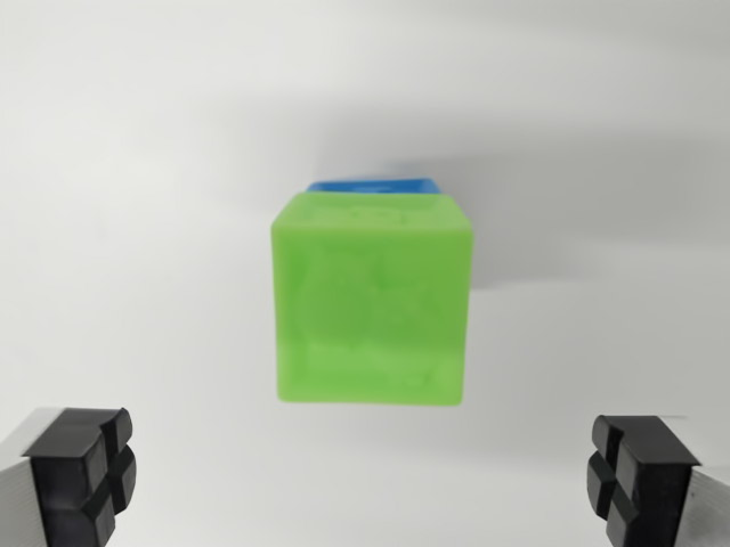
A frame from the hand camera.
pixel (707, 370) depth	28.0 cm.
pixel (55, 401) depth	28.9 cm.
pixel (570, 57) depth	24.2 cm.
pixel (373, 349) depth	16.9 cm.
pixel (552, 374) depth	28.2 cm.
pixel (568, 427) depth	29.0 cm.
